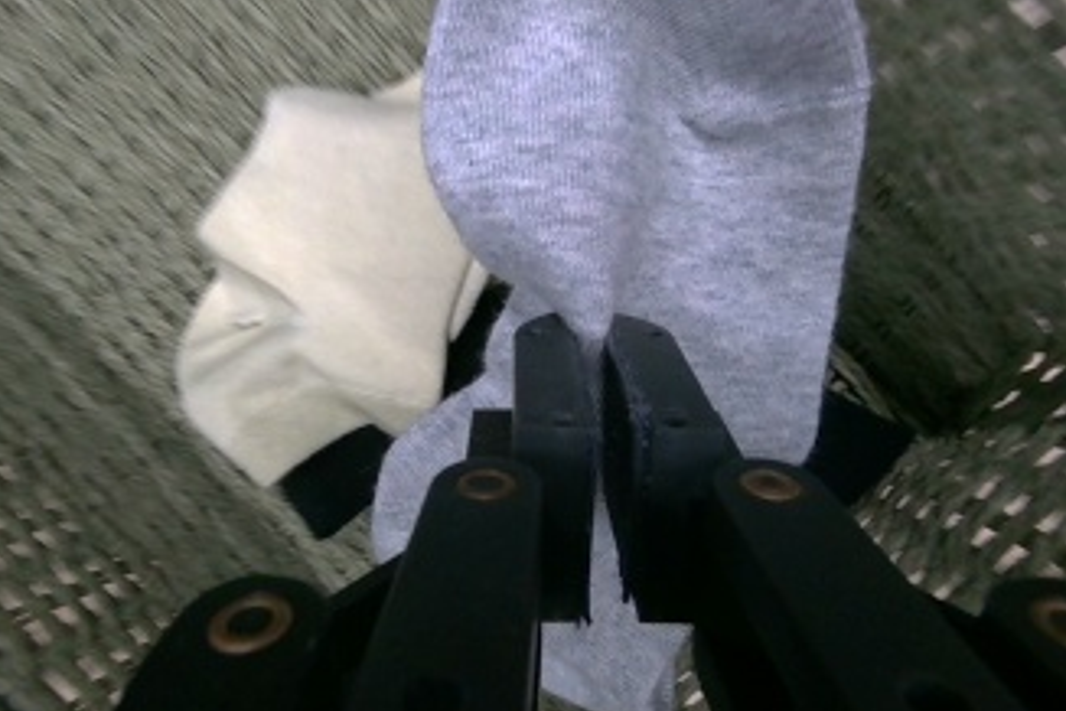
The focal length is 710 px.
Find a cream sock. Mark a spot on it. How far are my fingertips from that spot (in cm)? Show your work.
Where the fingertips would meet: pixel (579, 370), depth ≈ 11.2 cm
Cream sock: pixel (327, 304), depth ≈ 18.3 cm
Ahead = object depth - fingertip depth = 18.3 - 11.2 = 7.1 cm
Right of the fingertips ≈ -6.0 cm
Down from the fingertips ≈ -1.3 cm
Distance = √(ahead² + right² + down²) = √(7.1² + (-6.0)² + (-1.3)²) = 9.4 cm
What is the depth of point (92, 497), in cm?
22.7
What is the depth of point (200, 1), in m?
0.212
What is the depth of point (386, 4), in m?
0.209
